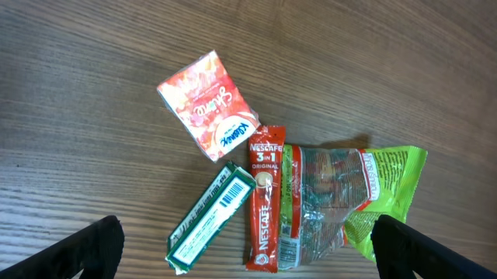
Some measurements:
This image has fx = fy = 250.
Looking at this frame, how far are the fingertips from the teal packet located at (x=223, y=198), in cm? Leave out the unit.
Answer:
11.7
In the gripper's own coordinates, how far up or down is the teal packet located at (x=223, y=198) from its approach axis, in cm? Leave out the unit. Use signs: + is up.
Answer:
-6.3
